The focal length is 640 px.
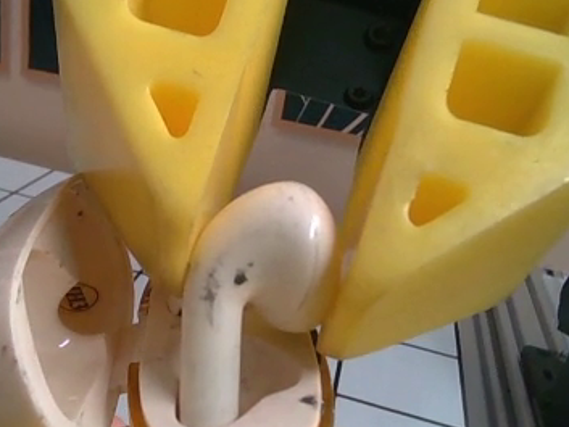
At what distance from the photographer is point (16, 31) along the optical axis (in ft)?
2.678

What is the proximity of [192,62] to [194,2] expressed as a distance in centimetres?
1.2

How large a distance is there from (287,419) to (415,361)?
20.24 inches

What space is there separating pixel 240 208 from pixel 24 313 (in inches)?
0.93

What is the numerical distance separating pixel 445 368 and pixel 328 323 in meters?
0.517

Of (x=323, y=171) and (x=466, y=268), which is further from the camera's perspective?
(x=323, y=171)

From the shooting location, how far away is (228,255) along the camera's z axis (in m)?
0.064

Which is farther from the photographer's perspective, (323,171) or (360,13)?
(323,171)

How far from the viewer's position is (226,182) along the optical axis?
0.078 metres

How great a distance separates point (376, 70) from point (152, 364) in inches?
3.37

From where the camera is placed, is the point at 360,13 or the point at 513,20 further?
the point at 360,13

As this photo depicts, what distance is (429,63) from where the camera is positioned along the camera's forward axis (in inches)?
2.73

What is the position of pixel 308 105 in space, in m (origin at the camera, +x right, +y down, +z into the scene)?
(0.027, -0.129, 0.780)

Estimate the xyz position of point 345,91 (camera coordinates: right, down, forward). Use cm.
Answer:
(1.3, -2.6, 13.8)

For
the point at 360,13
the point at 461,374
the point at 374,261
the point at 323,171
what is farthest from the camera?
the point at 323,171

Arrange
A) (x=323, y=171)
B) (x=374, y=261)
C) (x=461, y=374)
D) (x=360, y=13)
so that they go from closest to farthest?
1. (x=374, y=261)
2. (x=360, y=13)
3. (x=461, y=374)
4. (x=323, y=171)

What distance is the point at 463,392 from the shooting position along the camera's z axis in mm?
527

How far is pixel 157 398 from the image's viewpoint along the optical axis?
6.4 centimetres

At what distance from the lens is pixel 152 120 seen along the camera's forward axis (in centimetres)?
6.4

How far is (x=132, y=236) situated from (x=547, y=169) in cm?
4.4

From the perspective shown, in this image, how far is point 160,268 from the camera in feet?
0.217

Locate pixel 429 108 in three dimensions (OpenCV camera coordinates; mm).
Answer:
(15, -11, 68)

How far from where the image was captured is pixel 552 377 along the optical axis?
0.558m
